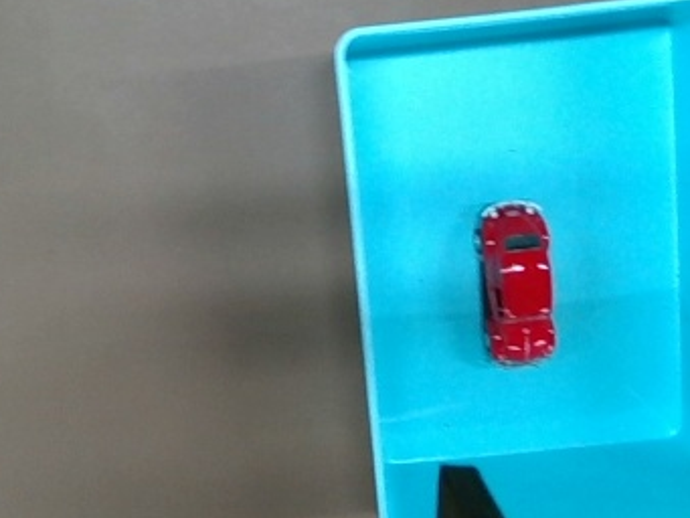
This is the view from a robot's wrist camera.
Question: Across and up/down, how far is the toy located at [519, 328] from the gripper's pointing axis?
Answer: 18.1 centimeters right / 6.6 centimeters down

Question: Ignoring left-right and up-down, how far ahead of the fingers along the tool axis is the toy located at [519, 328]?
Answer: 34.5 centimeters

